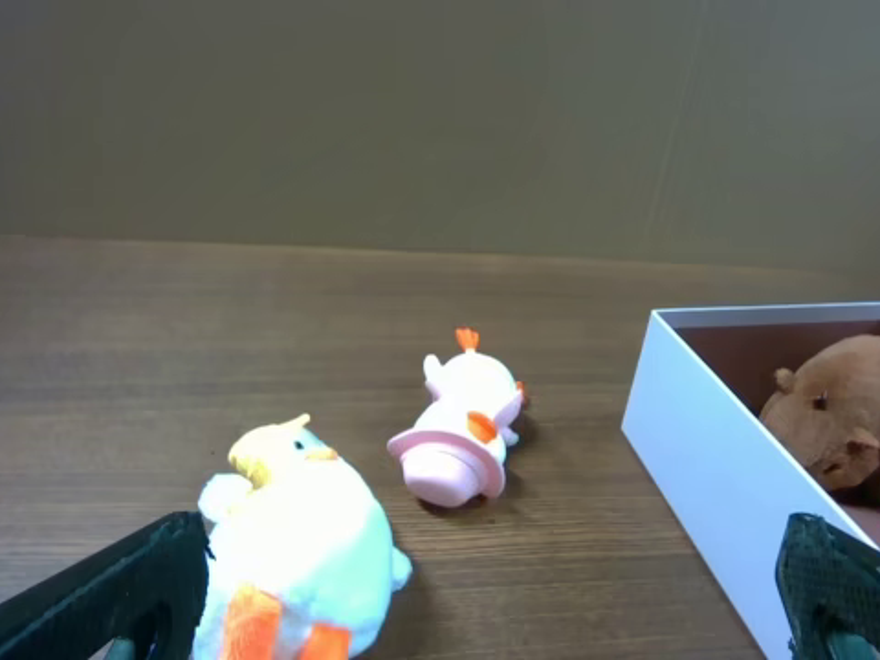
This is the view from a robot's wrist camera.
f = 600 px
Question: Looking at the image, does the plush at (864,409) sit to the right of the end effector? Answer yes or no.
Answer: Yes.

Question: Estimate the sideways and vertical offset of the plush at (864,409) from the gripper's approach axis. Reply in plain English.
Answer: The alignment correction needed for the plush at (864,409) in the gripper's own frame is 19.9 centimetres right and 10.6 centimetres down.

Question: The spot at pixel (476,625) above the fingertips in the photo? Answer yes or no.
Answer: No.

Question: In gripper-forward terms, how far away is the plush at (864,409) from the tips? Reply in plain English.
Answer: Ignoring sideways offset, the plush at (864,409) is ahead of the fingertips along the gripper's axis by 19.9 centimetres.

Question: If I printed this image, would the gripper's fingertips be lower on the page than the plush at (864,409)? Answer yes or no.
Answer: Yes.

